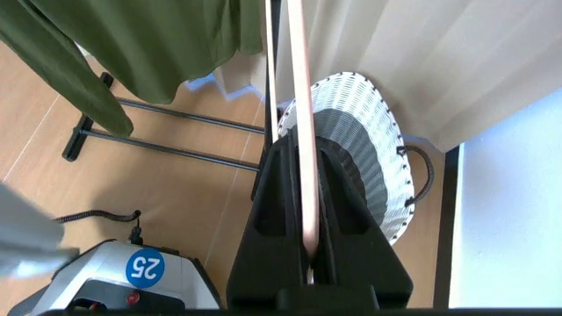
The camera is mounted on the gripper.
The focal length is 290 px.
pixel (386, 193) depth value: 0.73 metres
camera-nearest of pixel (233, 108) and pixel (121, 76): Pixel (121, 76)
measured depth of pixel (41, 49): 0.46 metres
